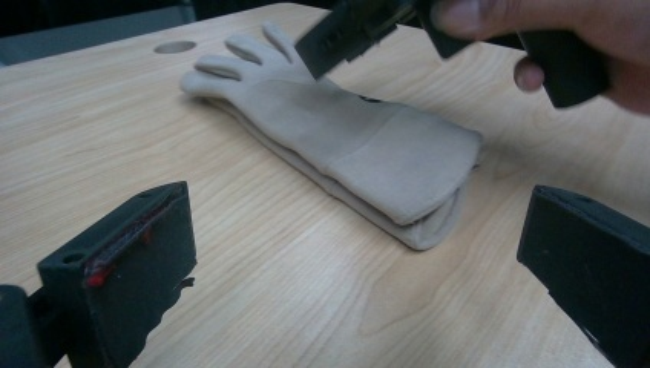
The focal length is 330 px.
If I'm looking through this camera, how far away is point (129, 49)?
40.3 centimetres
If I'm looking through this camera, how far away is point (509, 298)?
13.9 centimetres
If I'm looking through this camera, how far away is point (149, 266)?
6.9 centimetres
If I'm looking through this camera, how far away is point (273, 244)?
16.4 centimetres
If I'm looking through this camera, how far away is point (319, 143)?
20.5 centimetres
